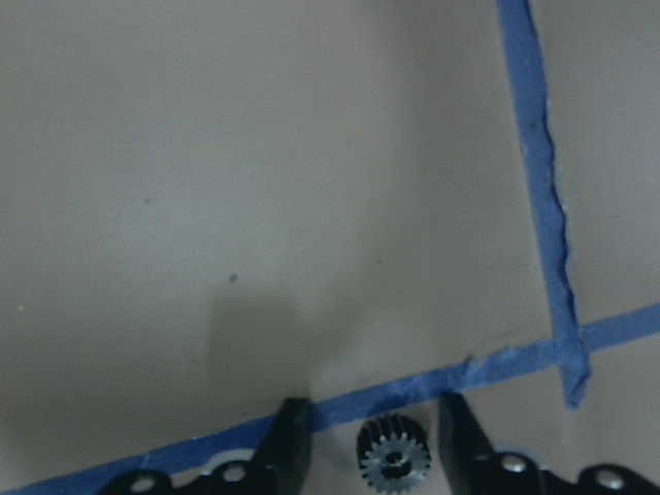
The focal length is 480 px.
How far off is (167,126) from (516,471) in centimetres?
12.2

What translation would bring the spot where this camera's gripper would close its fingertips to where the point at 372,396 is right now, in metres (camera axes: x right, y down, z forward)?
(0.000, -0.011, -0.010)

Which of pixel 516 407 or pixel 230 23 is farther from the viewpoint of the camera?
pixel 516 407

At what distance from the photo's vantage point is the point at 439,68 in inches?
5.10

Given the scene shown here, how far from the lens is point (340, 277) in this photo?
14.1cm

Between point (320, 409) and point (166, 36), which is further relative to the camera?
point (320, 409)

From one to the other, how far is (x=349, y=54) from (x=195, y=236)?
0.07 m

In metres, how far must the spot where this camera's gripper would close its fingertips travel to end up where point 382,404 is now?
0.01

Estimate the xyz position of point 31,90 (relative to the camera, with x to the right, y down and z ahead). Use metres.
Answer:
(-0.079, -0.042, 0.126)

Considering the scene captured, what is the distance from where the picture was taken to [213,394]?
0.15 m

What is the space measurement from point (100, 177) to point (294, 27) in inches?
2.62

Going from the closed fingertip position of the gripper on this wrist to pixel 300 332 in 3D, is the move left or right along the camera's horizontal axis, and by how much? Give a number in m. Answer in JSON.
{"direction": "left", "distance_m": 0.022}

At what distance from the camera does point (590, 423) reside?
0.16 m

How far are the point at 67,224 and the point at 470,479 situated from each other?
0.13m

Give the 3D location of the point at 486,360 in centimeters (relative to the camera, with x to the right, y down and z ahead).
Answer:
(4.8, 3.5, 14.9)

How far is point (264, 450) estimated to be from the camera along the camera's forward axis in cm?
12.2

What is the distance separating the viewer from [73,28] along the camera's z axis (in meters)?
0.12

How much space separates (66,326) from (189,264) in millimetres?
41

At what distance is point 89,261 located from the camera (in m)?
0.14

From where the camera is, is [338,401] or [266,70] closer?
[266,70]

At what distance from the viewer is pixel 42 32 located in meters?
0.12

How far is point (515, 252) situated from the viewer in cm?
14.2

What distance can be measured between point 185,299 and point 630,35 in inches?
5.71

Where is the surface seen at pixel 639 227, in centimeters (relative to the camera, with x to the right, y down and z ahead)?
(9.2, -0.7, 14.2)
